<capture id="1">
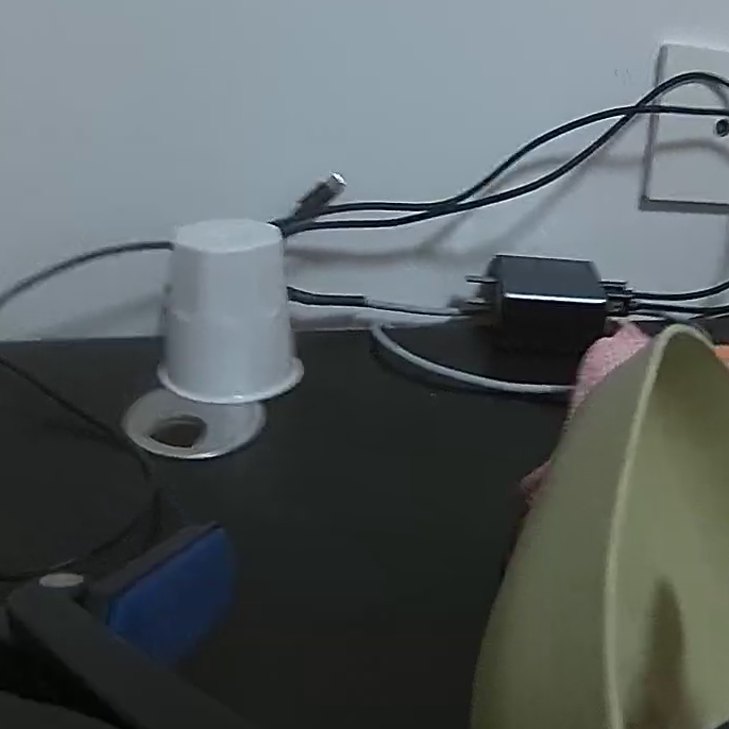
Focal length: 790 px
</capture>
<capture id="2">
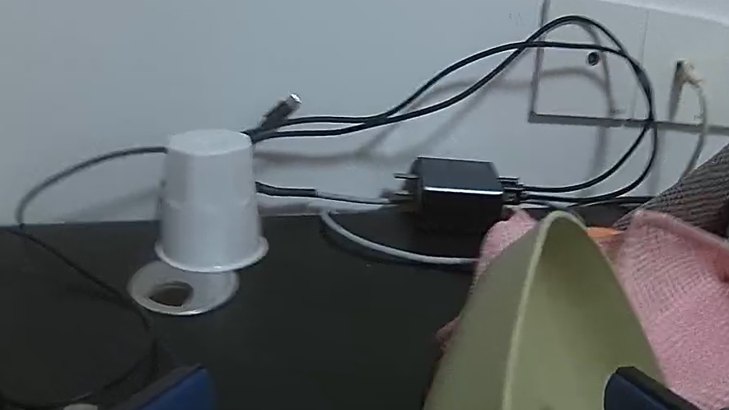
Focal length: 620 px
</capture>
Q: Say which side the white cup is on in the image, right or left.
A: left
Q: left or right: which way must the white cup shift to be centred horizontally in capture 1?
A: right
